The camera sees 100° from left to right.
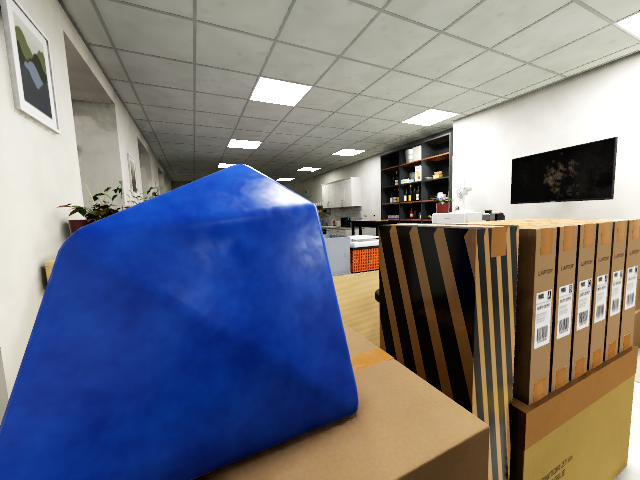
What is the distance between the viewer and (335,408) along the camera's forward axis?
38.0 cm

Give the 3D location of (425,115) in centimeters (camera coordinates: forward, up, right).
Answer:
(399.8, 186.7, 158.2)

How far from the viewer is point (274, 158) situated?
668.9 centimetres

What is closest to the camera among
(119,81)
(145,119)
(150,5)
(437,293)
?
(437,293)

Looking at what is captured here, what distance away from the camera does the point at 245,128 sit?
433.4 cm

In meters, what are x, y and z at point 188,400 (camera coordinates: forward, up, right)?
(0.305, -0.184, -0.151)

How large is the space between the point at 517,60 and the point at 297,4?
2218mm

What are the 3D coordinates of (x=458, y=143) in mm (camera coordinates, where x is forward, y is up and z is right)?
(4232, 1531, 2198)

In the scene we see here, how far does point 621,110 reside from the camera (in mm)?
2625

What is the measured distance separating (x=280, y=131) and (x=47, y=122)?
135.25 inches

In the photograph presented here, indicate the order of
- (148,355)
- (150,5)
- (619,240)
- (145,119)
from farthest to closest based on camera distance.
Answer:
(145,119)
(150,5)
(619,240)
(148,355)

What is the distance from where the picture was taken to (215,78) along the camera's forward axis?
2.74 m

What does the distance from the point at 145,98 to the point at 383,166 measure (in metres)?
4.45

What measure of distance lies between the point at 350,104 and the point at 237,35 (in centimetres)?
176.9

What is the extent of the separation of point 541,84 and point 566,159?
108.4 centimetres

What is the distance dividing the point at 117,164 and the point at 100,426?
350.2 centimetres

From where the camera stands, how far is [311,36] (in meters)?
2.15

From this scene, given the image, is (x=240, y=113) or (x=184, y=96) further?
(x=240, y=113)

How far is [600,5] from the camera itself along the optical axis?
6.283ft

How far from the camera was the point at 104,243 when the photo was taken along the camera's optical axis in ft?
0.94

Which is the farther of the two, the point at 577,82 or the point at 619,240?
the point at 577,82

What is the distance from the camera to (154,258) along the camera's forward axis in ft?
1.00

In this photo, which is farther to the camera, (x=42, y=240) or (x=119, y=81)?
(x=119, y=81)
